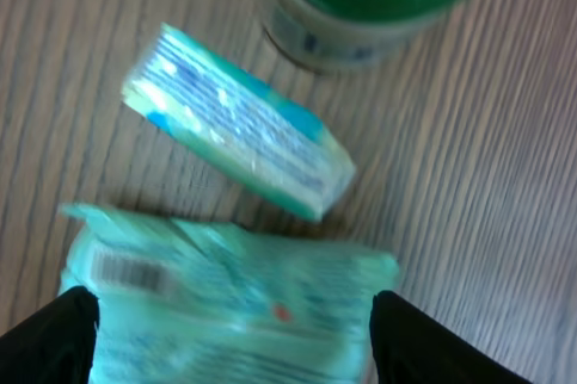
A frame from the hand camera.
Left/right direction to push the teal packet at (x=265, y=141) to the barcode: left.
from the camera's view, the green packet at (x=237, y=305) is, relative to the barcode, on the right.
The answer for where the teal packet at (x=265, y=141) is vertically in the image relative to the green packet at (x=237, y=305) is up.
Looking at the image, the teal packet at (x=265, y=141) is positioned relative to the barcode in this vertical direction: up.
